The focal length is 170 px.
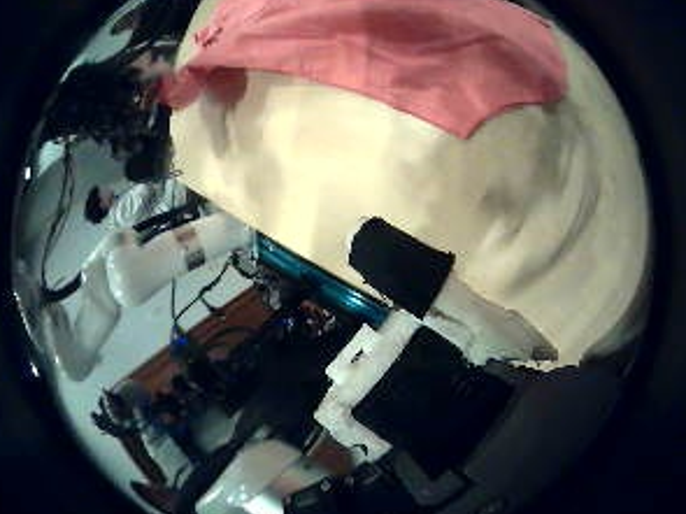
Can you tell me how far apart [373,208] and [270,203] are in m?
0.159

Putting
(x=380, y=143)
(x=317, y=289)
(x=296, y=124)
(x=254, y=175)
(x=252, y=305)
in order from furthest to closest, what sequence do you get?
1. (x=252, y=305)
2. (x=317, y=289)
3. (x=254, y=175)
4. (x=296, y=124)
5. (x=380, y=143)

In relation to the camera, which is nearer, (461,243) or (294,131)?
(461,243)

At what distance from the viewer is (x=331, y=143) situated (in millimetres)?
161

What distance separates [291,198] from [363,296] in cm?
19.9

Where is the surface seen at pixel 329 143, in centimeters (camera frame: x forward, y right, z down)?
(16.2, -1.3, -12.0)

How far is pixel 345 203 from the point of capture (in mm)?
188

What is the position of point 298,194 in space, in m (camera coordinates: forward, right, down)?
(0.212, -0.056, -0.081)

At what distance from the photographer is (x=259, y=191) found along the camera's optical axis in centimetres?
24.6

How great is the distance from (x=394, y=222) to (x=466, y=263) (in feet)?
0.276

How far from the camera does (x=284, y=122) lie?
0.560 ft

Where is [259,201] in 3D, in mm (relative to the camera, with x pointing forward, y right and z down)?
(255, -134, -89)

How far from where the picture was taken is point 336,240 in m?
0.217

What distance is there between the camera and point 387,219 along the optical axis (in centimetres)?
17.4

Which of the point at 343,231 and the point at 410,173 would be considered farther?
the point at 343,231

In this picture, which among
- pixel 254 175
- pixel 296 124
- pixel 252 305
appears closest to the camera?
pixel 296 124

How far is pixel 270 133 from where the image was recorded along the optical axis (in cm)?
18.7

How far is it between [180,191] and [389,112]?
1485mm

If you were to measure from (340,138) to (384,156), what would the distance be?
0.050 meters

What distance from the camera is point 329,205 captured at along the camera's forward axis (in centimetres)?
19.9

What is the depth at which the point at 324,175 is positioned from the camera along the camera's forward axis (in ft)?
0.602

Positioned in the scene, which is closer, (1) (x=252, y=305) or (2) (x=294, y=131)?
(2) (x=294, y=131)

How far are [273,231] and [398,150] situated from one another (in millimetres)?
218
